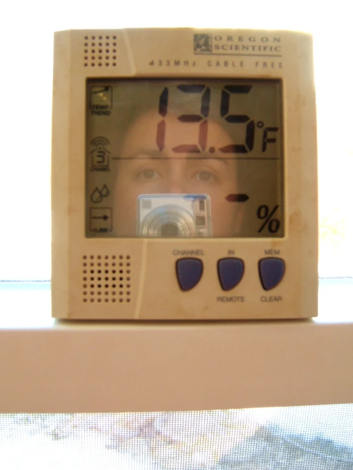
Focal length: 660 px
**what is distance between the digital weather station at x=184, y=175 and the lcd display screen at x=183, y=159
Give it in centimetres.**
approx 0.6 centimetres

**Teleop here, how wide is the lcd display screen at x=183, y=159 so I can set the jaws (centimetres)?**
7.2 centimetres

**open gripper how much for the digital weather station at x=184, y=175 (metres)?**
The digital weather station at x=184, y=175: about 0.094 metres.

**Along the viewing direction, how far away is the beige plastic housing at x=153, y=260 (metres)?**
It's about 0.230 metres away.

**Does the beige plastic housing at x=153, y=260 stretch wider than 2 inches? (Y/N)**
Y

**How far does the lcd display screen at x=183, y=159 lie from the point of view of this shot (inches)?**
9.5 inches, roughly.

